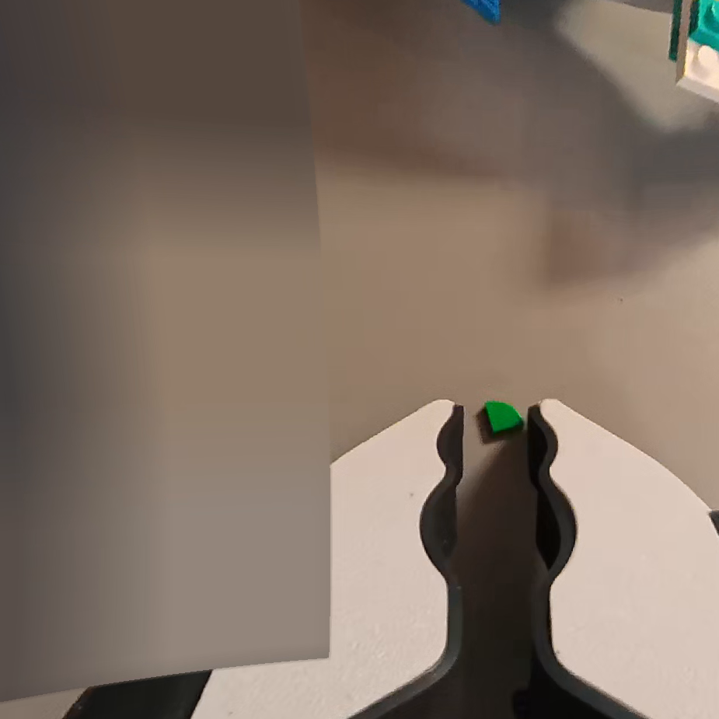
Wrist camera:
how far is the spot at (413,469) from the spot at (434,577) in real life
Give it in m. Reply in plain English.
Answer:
Measured in 3D, the distance from the spot at (434,577) to the spot at (413,469) is 0.025 metres.
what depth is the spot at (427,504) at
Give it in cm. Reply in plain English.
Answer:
The distance from the camera to the spot at (427,504) is 9.2 centimetres.
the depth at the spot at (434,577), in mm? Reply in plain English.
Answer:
In this image, the depth of the spot at (434,577) is roughly 78 millimetres.
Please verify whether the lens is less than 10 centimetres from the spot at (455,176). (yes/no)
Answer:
no
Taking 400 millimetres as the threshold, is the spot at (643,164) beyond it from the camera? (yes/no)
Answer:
no
